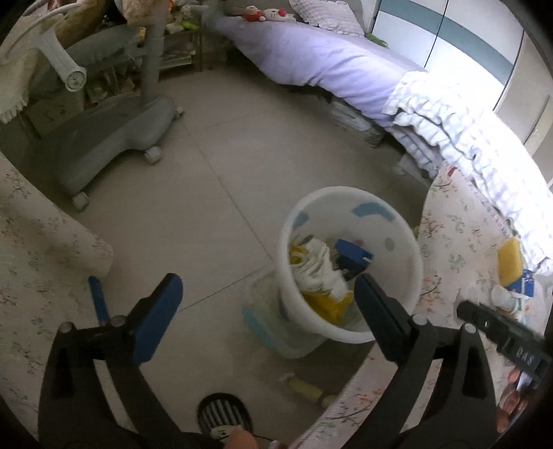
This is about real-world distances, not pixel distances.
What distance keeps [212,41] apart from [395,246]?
5.249 ft

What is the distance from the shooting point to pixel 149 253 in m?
0.49

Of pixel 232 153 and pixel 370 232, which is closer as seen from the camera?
pixel 370 232

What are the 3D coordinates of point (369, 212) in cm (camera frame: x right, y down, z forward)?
(14.2, -0.6, 27.3)

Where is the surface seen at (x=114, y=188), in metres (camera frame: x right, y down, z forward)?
(-0.516, -0.097, 0.578)

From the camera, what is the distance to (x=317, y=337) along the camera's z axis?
322mm

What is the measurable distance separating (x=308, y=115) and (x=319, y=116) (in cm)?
6.2

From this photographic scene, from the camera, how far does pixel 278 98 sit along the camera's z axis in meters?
0.99

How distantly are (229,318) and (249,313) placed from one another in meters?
0.13

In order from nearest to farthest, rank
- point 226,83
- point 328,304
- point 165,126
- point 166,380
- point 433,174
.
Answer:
point 328,304, point 166,380, point 433,174, point 165,126, point 226,83

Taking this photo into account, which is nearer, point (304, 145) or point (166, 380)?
point (166, 380)

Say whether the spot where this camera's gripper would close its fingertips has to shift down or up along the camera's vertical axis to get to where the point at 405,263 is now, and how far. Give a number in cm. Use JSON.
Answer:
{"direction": "down", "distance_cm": 2.6}

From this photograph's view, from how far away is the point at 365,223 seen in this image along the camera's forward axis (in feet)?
0.94

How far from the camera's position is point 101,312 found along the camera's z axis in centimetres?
35.0

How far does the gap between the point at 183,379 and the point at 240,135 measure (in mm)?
812

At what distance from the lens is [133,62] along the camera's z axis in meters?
0.86

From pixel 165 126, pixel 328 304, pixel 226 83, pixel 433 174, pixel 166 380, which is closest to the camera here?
pixel 328 304

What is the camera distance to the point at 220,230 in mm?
555

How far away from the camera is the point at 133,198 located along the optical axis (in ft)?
1.87

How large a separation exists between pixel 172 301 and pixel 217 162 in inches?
25.50

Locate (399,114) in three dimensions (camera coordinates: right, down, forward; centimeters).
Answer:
(34.3, -26.9, 43.2)

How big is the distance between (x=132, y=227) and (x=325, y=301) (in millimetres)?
535

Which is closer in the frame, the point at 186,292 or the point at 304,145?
the point at 186,292

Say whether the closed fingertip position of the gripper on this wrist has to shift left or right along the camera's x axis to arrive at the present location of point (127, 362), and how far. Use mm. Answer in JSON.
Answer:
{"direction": "left", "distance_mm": 46}

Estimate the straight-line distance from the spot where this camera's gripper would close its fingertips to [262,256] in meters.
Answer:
0.41

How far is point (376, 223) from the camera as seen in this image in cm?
27.5

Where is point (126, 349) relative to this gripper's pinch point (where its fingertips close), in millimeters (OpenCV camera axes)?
(-49, 11, -80)
